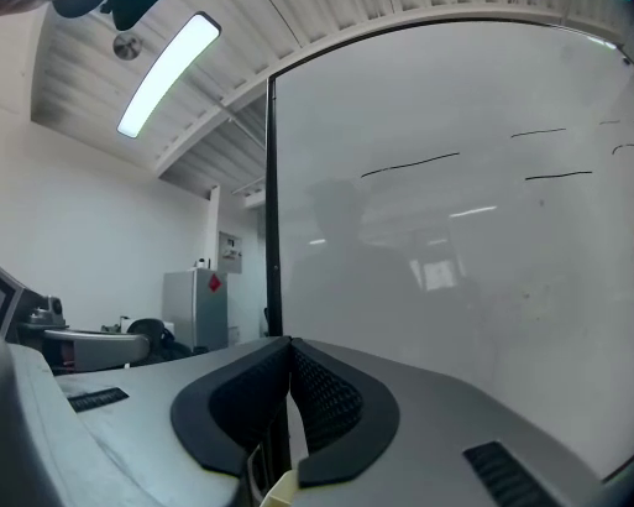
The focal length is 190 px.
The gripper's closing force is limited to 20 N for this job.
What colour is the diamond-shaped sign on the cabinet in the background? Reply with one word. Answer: Red
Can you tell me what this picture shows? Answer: A gripper with dark, textured finger pads is in front of a large whiteboard with a few short black lines on it, with a grey cabinet and a lit ceiling lamp in the background.
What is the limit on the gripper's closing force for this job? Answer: 20 N
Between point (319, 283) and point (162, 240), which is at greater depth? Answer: Point (162, 240).
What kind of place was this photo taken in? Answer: It is an indoor room with white walls and an exposed corrugated ceiling, like a workshop or lab.
